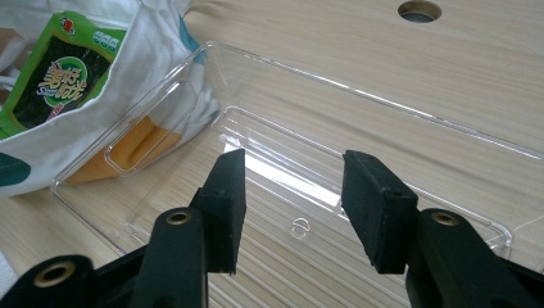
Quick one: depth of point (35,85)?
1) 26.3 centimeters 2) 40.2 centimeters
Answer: 1) 26.3 centimeters
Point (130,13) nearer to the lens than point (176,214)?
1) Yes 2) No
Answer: 2) No
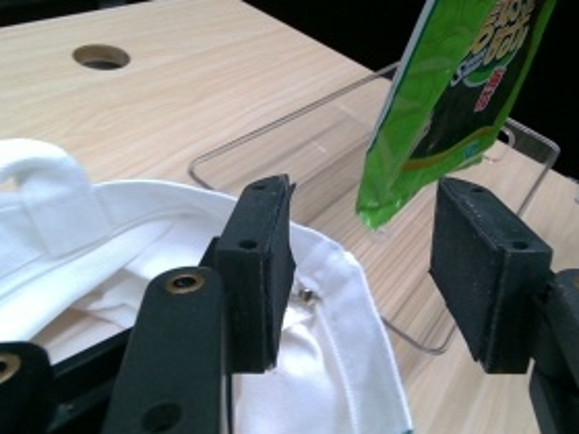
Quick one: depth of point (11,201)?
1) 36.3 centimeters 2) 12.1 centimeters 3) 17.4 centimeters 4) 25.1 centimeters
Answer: 3) 17.4 centimeters
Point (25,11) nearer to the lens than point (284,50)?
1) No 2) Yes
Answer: 1) No
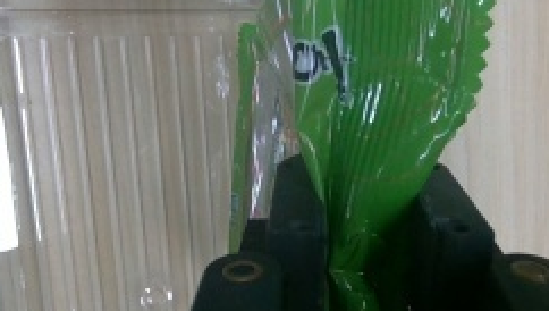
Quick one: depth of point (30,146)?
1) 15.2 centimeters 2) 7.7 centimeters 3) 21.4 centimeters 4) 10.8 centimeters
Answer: 3) 21.4 centimeters
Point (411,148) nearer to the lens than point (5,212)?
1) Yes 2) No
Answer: 1) Yes
